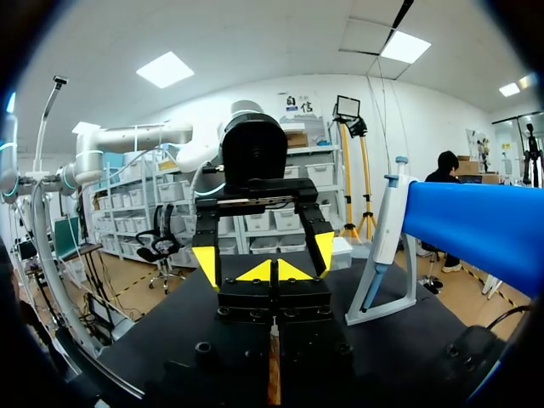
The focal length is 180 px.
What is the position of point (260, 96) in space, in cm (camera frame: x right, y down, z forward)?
(-21.7, -147.6, 228.4)

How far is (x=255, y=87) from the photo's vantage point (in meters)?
2.281

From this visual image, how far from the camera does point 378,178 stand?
2.186m

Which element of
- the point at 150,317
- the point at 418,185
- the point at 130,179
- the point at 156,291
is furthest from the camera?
the point at 130,179

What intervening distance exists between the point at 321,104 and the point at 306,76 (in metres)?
0.547

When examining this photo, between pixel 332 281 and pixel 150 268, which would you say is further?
pixel 150 268

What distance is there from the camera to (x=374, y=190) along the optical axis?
2.203 metres

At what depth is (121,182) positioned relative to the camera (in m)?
2.065

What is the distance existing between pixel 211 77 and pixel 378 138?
2.527 m

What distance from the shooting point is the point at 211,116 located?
2381 mm

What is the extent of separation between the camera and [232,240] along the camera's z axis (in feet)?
7.069

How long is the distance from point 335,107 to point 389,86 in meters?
1.722

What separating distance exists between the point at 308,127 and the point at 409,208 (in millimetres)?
2297

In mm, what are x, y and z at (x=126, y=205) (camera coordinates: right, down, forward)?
(-2432, 105, 2170)

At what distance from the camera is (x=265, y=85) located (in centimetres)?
226.3

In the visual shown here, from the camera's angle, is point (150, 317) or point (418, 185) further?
point (150, 317)

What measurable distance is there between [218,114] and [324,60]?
67.58 inches

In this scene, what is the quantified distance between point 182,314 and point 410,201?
505mm

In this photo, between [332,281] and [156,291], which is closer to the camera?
[332,281]

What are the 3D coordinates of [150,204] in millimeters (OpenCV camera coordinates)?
(-1808, 81, 2149)

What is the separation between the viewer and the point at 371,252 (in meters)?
0.260

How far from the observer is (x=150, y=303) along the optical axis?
4.135ft

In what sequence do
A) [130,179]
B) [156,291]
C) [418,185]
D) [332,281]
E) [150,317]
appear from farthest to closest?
[130,179]
[156,291]
[332,281]
[150,317]
[418,185]
